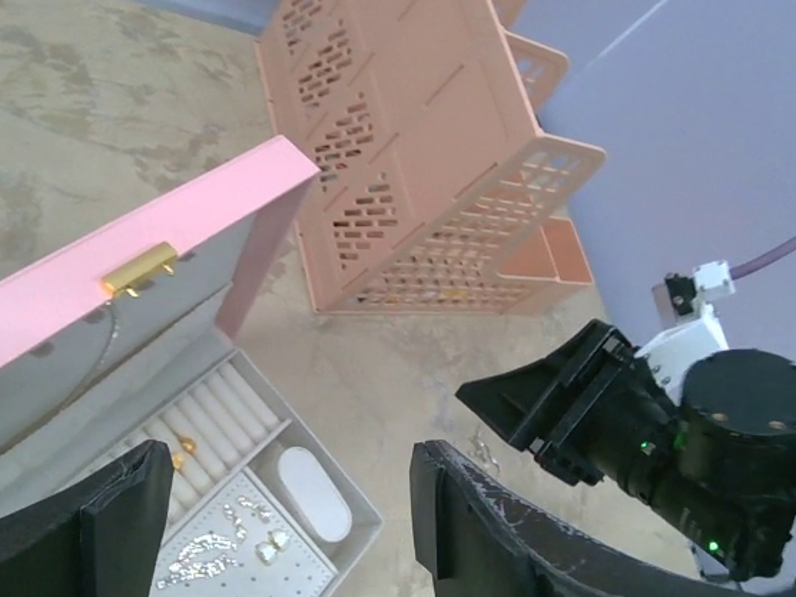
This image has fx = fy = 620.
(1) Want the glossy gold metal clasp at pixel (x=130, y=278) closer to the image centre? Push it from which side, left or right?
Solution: left
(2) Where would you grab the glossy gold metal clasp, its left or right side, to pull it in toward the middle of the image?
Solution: right
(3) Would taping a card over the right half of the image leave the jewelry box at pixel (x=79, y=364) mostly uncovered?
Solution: yes
